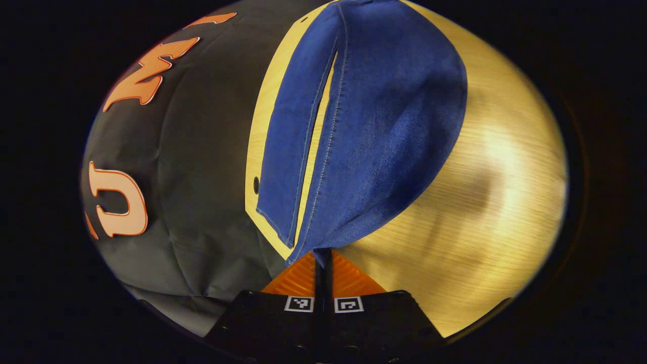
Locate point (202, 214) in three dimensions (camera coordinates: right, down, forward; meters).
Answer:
(-0.435, 0.119, 0.461)

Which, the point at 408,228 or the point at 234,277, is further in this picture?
the point at 234,277

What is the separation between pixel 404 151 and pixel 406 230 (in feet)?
0.204

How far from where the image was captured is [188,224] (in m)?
0.416

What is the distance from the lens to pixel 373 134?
0.343 ft

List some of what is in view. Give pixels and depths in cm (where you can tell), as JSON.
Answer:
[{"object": "jeans", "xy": [374, 126], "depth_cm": 10.3}, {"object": "table", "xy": [495, 202]}]

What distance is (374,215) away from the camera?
4.35 inches

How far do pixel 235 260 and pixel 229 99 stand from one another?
684 mm

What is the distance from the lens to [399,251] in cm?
10.3

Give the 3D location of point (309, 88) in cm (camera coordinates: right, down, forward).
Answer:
(-1.8, -14.2, 17.4)

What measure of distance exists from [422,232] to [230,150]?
1.837 ft

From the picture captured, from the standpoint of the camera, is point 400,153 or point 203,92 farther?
point 203,92

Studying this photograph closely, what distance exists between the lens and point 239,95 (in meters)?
0.387

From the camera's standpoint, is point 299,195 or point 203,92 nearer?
point 299,195

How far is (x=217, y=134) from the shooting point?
40.3 centimetres

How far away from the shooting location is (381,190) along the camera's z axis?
10.4 centimetres

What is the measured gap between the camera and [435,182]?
8.4cm

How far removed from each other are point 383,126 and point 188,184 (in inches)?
22.08
